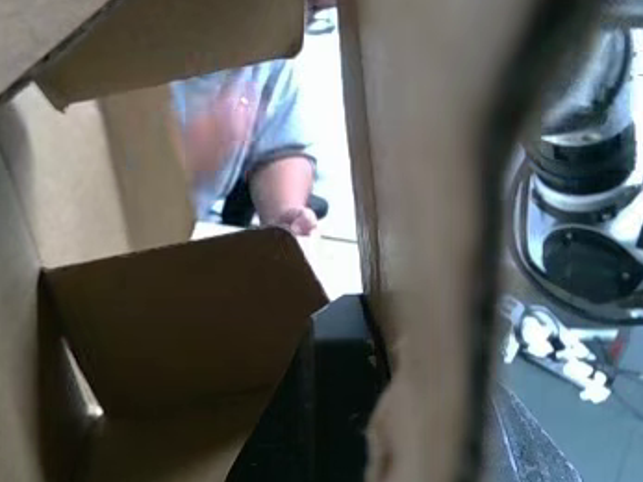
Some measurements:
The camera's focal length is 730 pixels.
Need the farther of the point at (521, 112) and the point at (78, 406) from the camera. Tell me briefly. The point at (78, 406), I'd say.
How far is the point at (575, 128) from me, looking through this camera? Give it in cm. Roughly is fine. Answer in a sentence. Its depth is about 37cm.
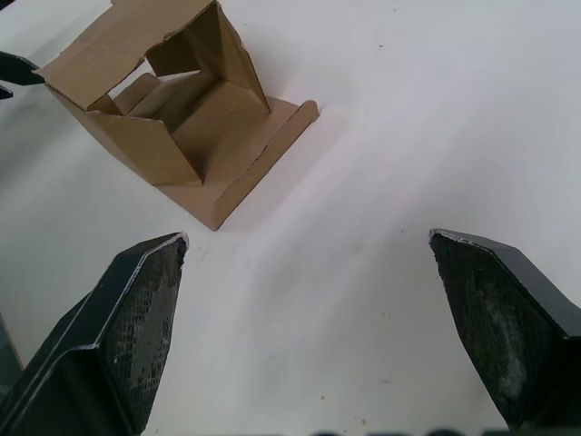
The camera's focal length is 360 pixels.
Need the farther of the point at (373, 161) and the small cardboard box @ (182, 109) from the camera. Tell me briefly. The small cardboard box @ (182, 109), I'd say.
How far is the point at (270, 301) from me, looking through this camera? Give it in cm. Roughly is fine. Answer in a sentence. Its depth is about 16cm.
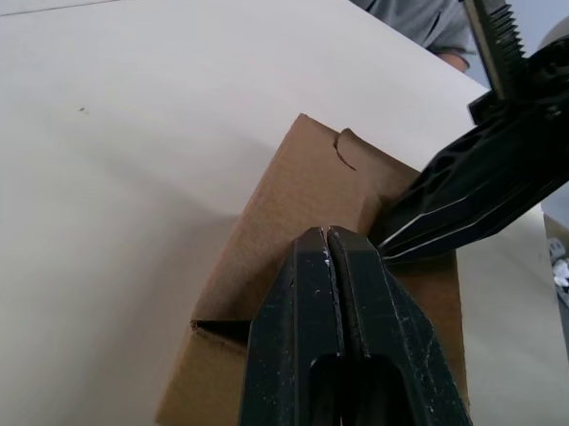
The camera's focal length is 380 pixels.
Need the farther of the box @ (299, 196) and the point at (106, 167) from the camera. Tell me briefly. The point at (106, 167), I'd say.
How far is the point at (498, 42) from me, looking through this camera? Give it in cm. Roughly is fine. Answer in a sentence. Its depth is about 13cm.
